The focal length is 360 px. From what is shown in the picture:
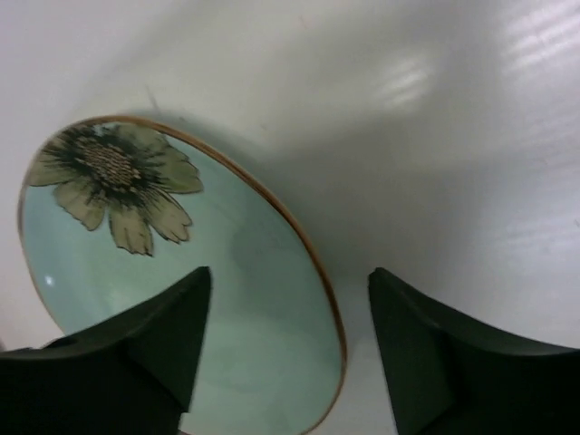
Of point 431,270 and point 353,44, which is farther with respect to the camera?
point 431,270

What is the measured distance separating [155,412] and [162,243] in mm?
123

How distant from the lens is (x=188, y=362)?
4.39 inches

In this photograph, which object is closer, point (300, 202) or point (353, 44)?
point (353, 44)

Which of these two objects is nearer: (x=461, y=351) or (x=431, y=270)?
(x=461, y=351)

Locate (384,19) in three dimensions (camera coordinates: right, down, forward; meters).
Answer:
(0.030, -0.068, 0.119)

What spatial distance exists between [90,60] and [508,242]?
0.661ft

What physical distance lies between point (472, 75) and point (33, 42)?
20.4 centimetres

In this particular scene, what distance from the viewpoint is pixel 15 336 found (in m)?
0.31

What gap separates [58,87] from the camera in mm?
183

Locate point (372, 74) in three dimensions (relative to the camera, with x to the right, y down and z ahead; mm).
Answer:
(27, -53, 127)

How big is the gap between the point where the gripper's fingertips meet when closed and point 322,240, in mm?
23

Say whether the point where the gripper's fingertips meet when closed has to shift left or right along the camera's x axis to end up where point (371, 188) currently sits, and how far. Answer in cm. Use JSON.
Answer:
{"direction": "right", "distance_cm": 3.3}

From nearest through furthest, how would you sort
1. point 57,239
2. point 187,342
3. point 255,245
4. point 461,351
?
point 461,351
point 187,342
point 255,245
point 57,239

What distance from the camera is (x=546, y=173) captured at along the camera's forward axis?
11.9 cm

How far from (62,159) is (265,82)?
0.12 m

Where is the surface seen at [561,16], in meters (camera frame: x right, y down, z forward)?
(0.077, -0.060, 0.103)

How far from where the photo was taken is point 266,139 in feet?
0.50

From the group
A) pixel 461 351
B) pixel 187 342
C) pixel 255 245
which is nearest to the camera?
pixel 461 351

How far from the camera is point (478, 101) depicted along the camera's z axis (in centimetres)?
11.8

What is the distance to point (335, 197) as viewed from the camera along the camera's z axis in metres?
0.15

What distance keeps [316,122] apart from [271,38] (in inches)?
1.41

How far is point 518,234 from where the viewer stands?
0.13 meters

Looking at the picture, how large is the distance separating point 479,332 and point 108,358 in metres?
0.08

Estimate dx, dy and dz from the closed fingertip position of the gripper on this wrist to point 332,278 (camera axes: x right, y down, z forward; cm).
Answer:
(1.9, 0.5, 1.8)

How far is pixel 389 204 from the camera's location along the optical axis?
0.469 ft

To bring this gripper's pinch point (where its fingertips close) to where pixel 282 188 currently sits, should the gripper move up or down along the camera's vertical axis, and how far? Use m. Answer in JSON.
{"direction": "up", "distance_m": 0.036}
